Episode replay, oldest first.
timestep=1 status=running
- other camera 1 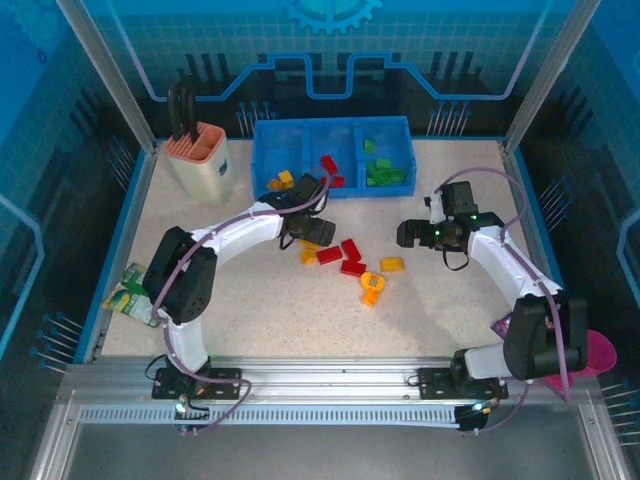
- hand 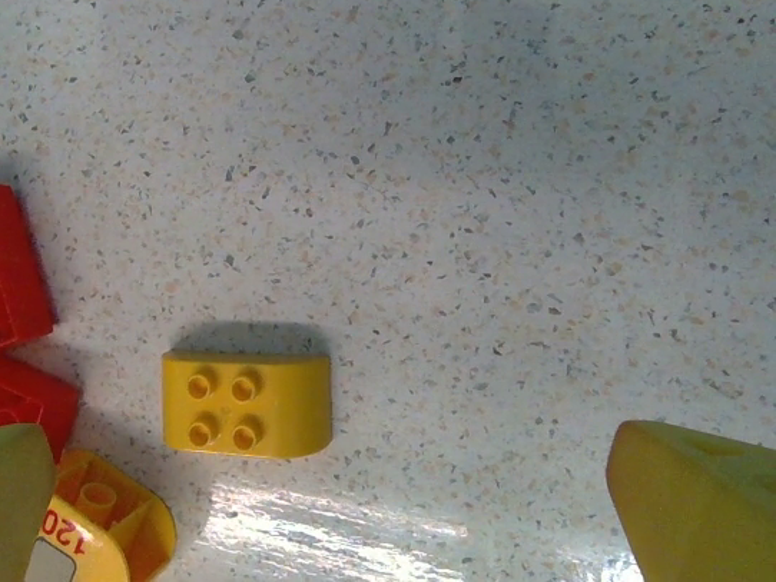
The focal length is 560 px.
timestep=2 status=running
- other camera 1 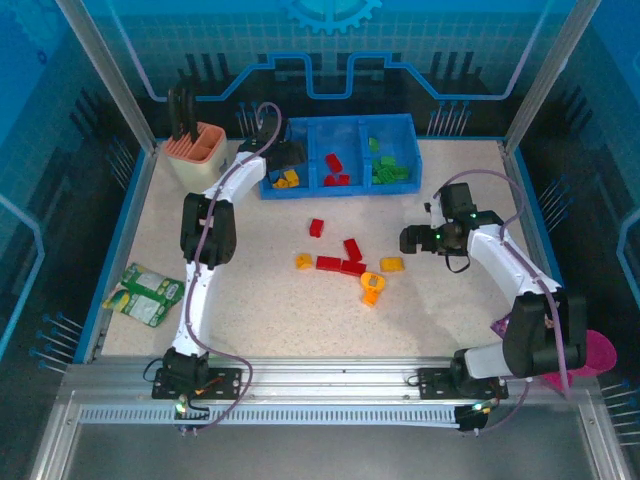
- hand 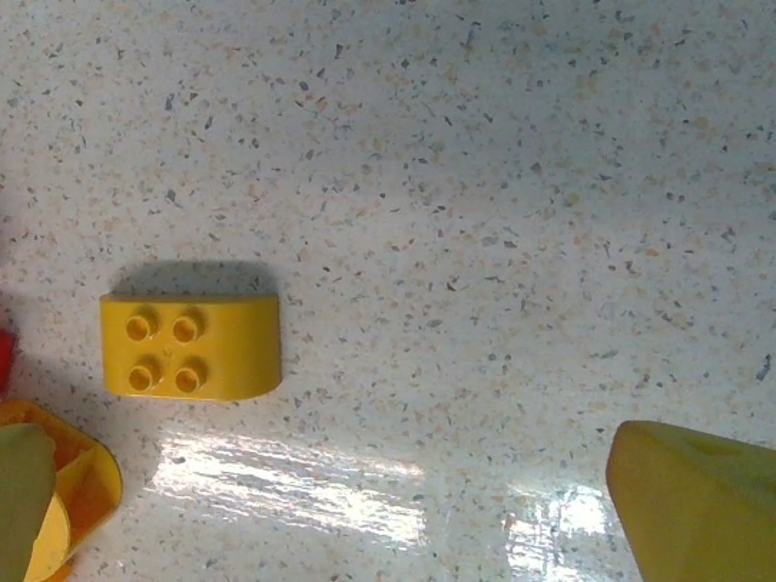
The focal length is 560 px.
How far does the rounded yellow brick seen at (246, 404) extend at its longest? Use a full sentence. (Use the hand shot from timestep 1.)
The estimated length of the rounded yellow brick seen at (246, 404) is 5.9 centimetres.

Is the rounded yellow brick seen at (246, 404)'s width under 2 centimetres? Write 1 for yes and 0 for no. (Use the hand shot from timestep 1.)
0

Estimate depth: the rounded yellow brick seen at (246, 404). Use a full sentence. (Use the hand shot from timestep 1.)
In camera coordinates, the rounded yellow brick seen at (246, 404) has a depth of 18.6 centimetres.

